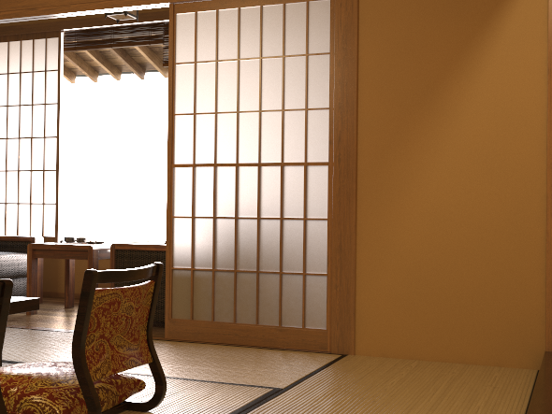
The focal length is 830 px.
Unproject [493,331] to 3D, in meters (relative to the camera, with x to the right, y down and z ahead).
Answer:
(1.05, 0.61, 4.12)

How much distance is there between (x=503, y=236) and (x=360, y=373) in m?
0.98

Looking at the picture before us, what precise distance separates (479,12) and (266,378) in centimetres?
207

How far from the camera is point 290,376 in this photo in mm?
3739

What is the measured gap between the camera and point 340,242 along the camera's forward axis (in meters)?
4.37

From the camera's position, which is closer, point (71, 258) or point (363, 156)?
point (363, 156)

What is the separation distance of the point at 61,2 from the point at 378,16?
1961 millimetres

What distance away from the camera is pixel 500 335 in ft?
13.5

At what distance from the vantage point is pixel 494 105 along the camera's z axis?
413 cm

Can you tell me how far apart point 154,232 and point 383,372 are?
9.91m

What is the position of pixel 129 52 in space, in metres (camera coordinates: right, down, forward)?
(-1.48, -1.56, 8.30)

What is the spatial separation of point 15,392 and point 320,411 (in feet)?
3.63

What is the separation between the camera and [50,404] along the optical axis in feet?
8.50

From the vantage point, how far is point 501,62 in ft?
13.5

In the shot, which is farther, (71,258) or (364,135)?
(71,258)

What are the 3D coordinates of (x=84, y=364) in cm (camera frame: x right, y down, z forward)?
(-60, 49, 258)

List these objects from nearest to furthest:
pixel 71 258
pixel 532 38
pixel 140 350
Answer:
pixel 140 350 → pixel 532 38 → pixel 71 258

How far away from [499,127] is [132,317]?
2.18 meters

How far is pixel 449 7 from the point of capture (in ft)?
13.8

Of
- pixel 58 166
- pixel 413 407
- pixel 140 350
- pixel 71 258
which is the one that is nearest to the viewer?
pixel 140 350

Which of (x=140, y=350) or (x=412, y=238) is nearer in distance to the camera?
(x=140, y=350)

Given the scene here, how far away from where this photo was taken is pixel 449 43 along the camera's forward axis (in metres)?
4.21

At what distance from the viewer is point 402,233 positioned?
4.27 metres
